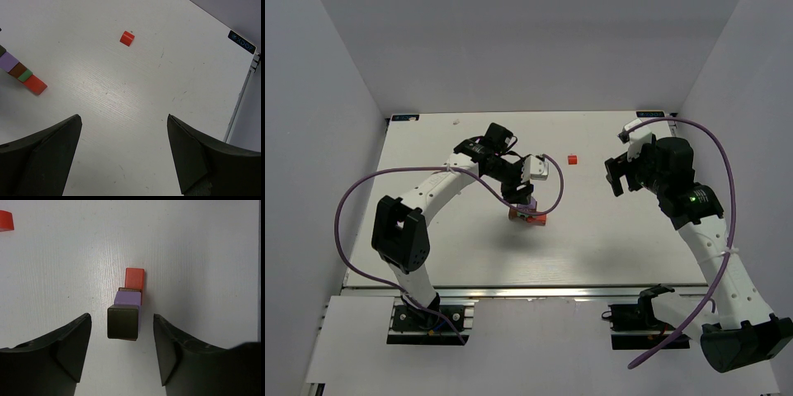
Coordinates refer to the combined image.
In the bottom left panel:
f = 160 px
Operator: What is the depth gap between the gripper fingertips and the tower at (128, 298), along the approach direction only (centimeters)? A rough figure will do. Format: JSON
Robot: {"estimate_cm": 4}
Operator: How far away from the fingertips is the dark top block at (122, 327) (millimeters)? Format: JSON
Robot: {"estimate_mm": 9}
